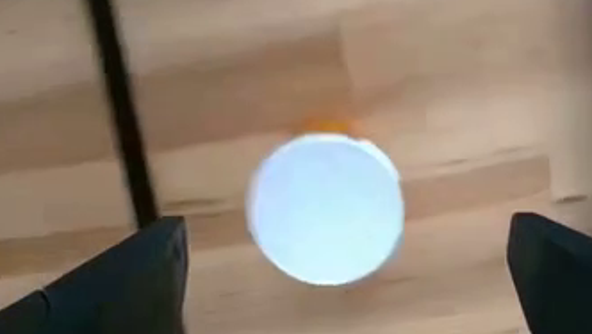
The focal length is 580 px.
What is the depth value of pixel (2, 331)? 6.5 centimeters or so.
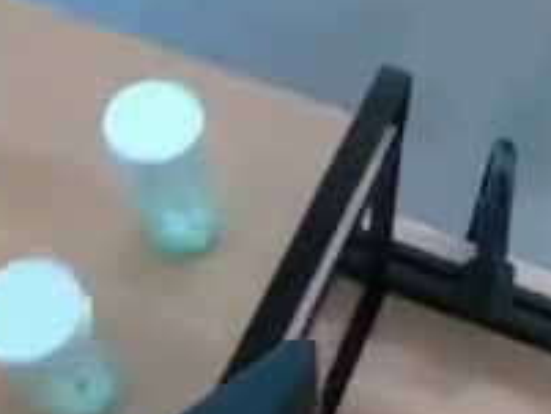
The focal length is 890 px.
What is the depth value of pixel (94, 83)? 33.4 centimeters or so.
